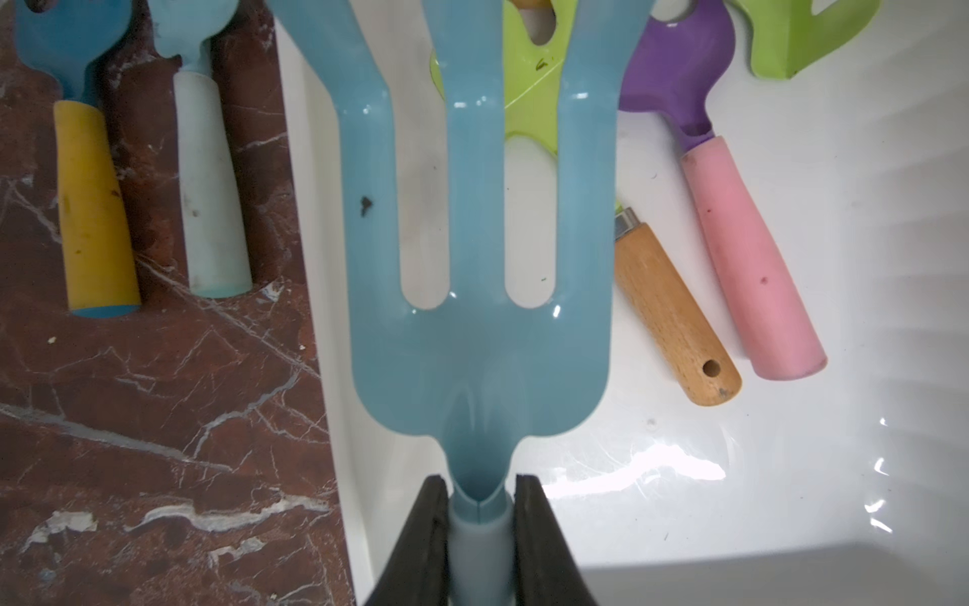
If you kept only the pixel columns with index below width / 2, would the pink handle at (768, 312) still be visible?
no
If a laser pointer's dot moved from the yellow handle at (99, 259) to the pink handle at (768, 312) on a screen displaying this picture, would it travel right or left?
right
